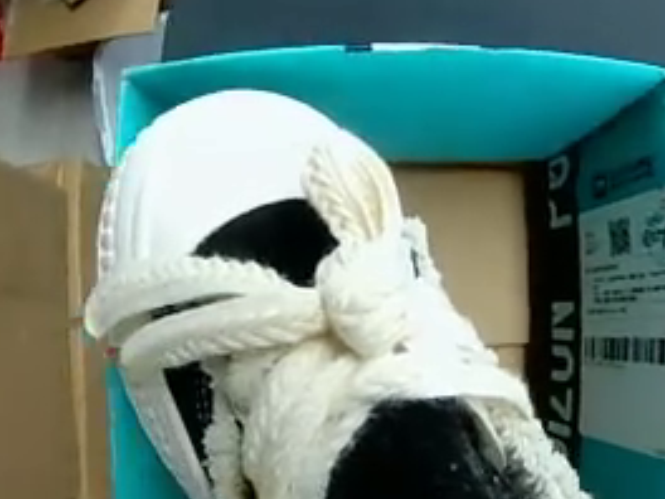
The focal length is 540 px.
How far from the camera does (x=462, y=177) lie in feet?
1.015

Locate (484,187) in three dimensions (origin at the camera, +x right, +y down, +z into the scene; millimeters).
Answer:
(90, -38, 308)

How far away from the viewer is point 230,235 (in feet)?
0.405

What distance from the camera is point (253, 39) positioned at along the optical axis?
0.343 metres

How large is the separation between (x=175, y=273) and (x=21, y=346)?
23.96 inches

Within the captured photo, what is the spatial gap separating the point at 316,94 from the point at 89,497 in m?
0.786

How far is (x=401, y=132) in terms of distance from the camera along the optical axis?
0.833 feet

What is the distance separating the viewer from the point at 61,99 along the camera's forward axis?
1157 millimetres

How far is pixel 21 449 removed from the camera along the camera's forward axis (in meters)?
0.559

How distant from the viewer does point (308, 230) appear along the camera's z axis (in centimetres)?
12.7

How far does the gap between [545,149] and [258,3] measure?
0.713 feet

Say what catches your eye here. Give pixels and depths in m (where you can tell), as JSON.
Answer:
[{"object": "open shoebox", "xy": [641, 119], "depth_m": 0.198}, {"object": "shoe", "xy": [376, 427]}]

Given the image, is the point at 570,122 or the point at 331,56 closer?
the point at 331,56

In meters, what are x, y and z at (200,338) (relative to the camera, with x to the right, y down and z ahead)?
(-0.029, 0.019, 0.113)

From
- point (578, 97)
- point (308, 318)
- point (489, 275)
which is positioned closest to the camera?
point (308, 318)

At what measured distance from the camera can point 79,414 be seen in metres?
0.728

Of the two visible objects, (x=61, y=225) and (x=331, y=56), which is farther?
(x=61, y=225)

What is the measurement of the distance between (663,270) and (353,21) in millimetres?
254
